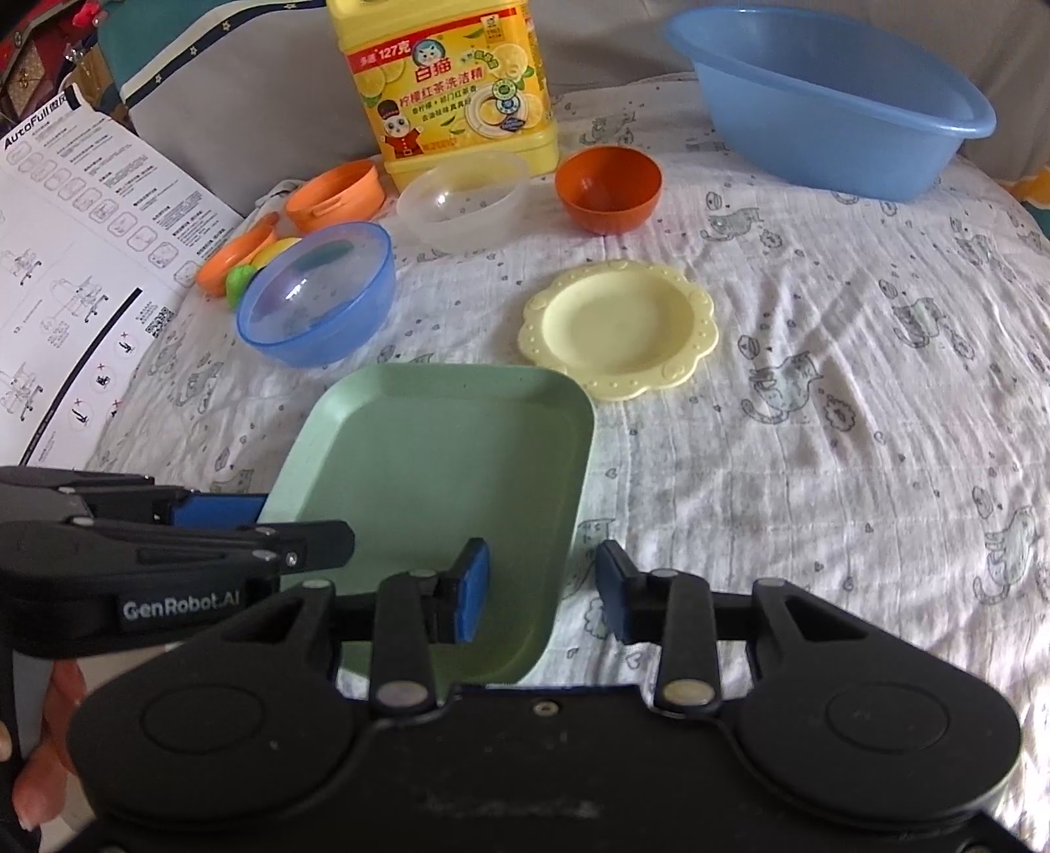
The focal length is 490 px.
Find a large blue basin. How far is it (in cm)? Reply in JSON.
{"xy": [834, 99], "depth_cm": 18.9}
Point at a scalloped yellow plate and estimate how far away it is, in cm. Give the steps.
Position in the image: (621, 325)
Opposite edges: (518, 350), (714, 310)
Span in the image = sqrt((714 - 518)^2 + (350 - 310)^2) = 200 px
True span: about 9.8 cm
Distance from the camera = focal length * true span / span in the image = 490 * 9.8 / 200 = 24.0 cm
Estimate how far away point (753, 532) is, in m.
0.164
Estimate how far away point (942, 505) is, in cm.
14.6
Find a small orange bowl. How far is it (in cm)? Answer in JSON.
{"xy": [608, 187], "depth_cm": 28.9}
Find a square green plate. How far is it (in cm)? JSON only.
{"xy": [440, 473], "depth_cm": 18.2}
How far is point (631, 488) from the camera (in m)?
0.186
